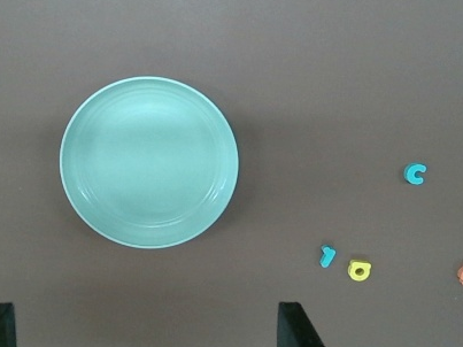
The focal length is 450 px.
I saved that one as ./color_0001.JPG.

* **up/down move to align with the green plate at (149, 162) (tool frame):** 0.010 metres up.
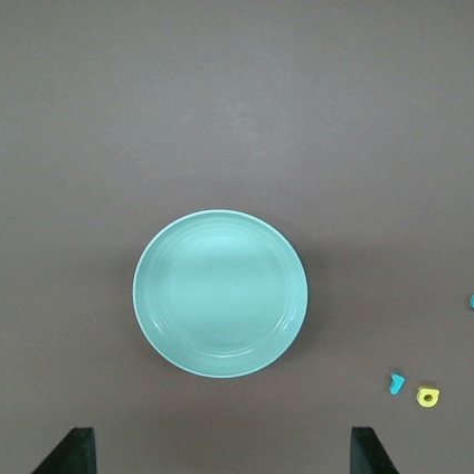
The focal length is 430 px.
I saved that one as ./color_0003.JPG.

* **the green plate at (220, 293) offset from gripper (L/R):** 0.027 metres to the left.
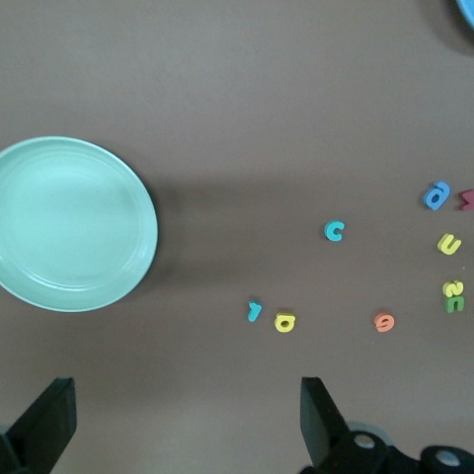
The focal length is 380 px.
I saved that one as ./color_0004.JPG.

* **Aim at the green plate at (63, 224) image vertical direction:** Up.
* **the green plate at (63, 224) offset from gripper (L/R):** 0.160 metres to the left.
